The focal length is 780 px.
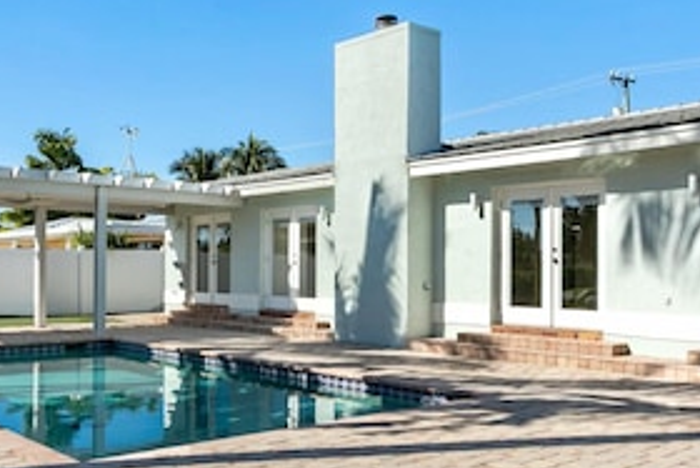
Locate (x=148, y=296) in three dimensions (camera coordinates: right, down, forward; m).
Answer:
(-7.52, 2.37, 28.94)

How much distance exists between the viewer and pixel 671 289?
12.6 meters

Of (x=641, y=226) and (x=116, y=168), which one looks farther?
(x=116, y=168)

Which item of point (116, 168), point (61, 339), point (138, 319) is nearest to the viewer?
point (61, 339)

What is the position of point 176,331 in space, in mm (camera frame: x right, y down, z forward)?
(-4601, 2605, 20458)

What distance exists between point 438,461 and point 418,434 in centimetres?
113

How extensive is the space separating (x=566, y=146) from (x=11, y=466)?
1019 cm

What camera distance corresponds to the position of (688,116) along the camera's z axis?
14144mm

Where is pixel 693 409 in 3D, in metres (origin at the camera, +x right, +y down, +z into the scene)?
(4.07, 2.09, 9.20)

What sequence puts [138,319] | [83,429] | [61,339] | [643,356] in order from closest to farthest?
[83,429], [643,356], [61,339], [138,319]

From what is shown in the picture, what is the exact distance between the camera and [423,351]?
50.6 feet

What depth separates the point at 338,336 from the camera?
18.0m

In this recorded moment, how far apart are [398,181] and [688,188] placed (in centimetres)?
593

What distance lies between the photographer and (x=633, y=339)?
513 inches

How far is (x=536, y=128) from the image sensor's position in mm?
17752

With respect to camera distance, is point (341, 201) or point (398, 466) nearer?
point (398, 466)

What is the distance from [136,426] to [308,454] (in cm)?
440

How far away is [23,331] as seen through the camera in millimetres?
19586

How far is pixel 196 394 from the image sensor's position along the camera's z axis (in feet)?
42.7

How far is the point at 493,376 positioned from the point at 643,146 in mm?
4336

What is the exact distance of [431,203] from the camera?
651 inches

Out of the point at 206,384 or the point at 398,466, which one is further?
the point at 206,384

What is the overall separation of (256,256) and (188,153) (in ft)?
94.8
